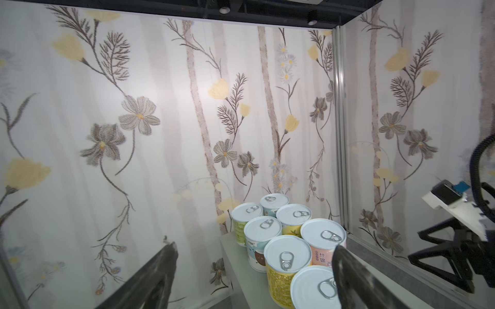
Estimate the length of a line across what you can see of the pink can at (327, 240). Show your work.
Actual span ≈ 6.6 cm
Edges: (310, 246), (346, 234)
Span in pixels = √((346 - 310)² + (246 - 234)²) = 38 px
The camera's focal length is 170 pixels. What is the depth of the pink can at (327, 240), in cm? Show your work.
Distance = focal length × actual span / span in pixels = 170 × 6.6 / 38 = 29.5 cm
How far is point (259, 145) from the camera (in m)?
0.724
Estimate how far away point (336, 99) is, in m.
0.862
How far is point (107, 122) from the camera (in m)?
0.495
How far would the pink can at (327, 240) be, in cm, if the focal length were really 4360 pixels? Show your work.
Distance = focal length × actual span / span in pixels = 4360 × 6.6 / 38 = 757.3 cm
